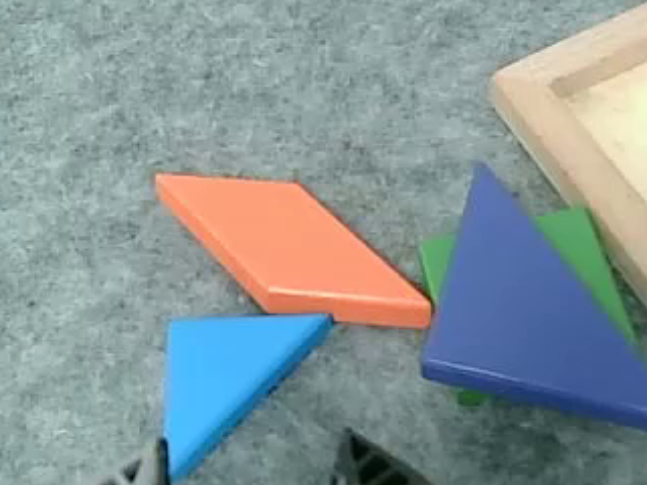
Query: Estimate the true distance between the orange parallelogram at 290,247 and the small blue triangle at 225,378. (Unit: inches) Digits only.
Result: 1.2
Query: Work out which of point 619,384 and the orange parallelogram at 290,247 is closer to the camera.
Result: point 619,384
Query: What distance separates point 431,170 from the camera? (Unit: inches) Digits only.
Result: 8.0
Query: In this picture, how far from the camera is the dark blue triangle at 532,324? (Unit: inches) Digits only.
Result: 6.5
